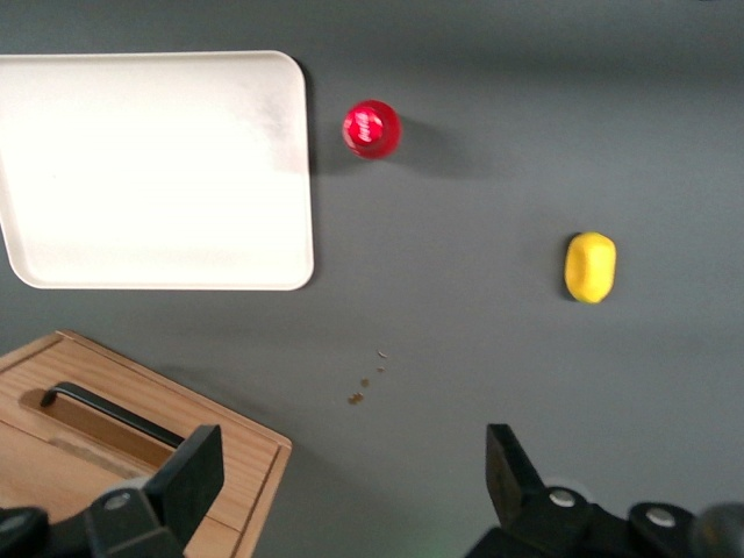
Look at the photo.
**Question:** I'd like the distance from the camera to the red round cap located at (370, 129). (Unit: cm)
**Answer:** 38.6 centimeters

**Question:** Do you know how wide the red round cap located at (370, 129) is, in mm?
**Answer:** 51 millimeters

